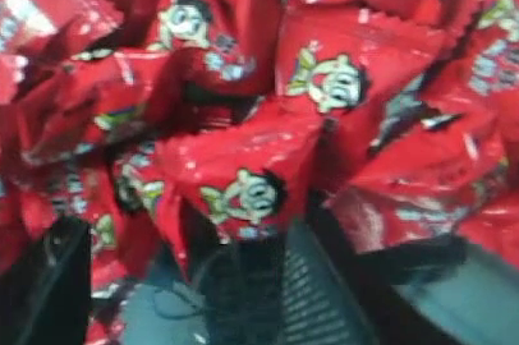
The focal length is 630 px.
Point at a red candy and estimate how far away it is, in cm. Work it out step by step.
Pixel: (439, 173)
Edges: (396, 141), (455, 226)
Size in the image = √((455 − 396)² + (226 − 141)²) = 103 px
True size ≈ 2.0 cm
Distance = focal length × true size ÷ size in the image = 630 × 2.0 ÷ 103 = 12.2 cm
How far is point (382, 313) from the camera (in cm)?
8.4
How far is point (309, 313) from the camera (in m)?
0.10
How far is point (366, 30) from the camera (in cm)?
12.9
